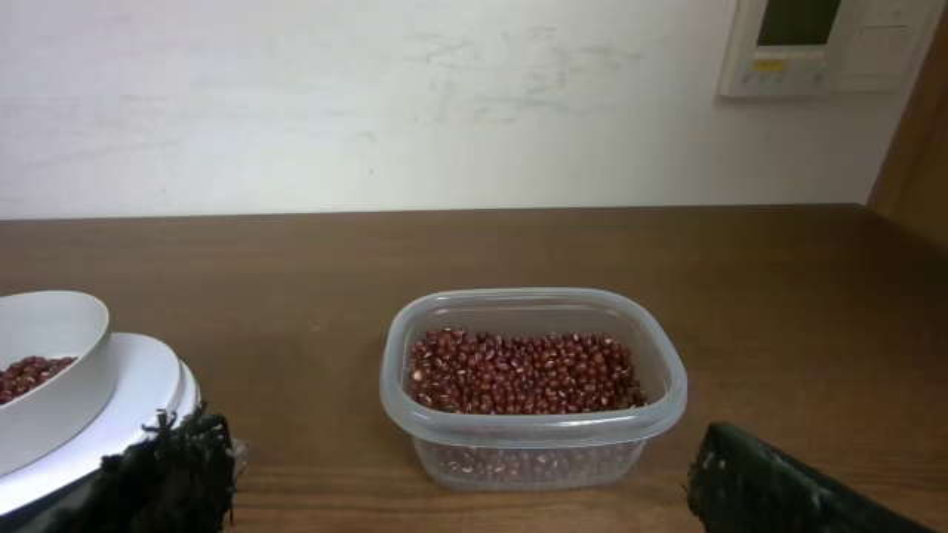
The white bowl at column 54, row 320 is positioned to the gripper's left.
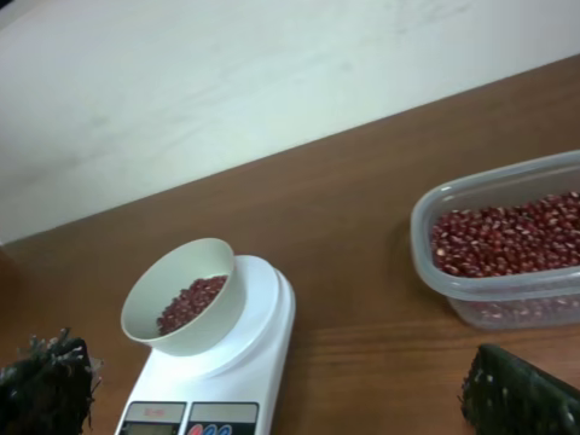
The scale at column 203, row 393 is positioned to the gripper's left.
